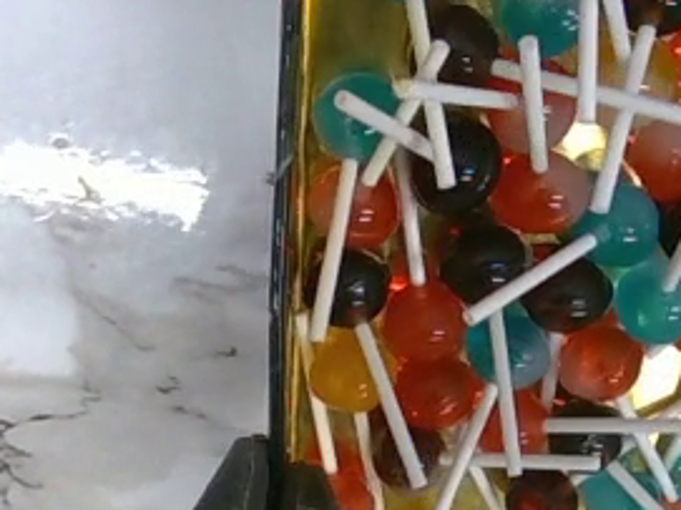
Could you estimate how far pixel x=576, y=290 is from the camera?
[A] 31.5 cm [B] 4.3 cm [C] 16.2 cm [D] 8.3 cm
C
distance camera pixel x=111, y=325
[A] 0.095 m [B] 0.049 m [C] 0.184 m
C
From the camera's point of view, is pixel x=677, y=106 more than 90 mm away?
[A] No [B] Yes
B
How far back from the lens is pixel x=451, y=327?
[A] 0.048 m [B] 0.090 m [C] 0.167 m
C
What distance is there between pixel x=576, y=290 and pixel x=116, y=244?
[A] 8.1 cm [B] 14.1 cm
A
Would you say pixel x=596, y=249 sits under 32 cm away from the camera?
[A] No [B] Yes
B
